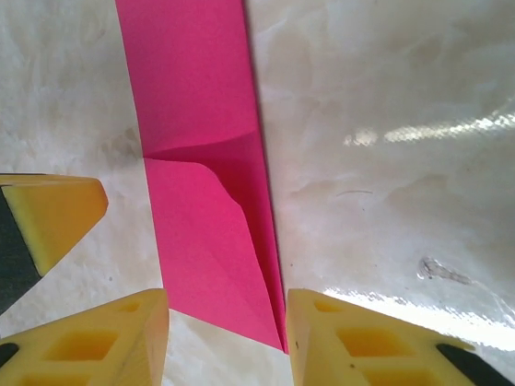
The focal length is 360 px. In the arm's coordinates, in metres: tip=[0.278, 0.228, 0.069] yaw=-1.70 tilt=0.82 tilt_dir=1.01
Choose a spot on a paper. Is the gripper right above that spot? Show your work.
Paper: at (180, 7)
Spot straight below the gripper: (338, 246)
Offset right in the picture: about -0.085 m
Offset up in the picture: about 0.102 m
Picture right, in the arm's axes = (cos(yaw), sin(yaw)) = (cos(-1.70), sin(-1.70)) = (-0.129, -0.992)
Picture up, in the arm's axes = (-sin(yaw), cos(yaw)) = (0.992, -0.129)
Move = offset right * picture right + offset up * picture up = -0.085 * (-0.129, -0.992) + 0.102 * (0.992, -0.129) = (0.112, 0.071) m
Target = tip + move = (0.278, 0.228) + (0.112, 0.071) = (0.390, 0.299) m
Length of the move = sqrt(0.112^2 + 0.071^2) = 0.133 m
Lined up (within 0.02 m)? 0.133 >= 0.02, so no
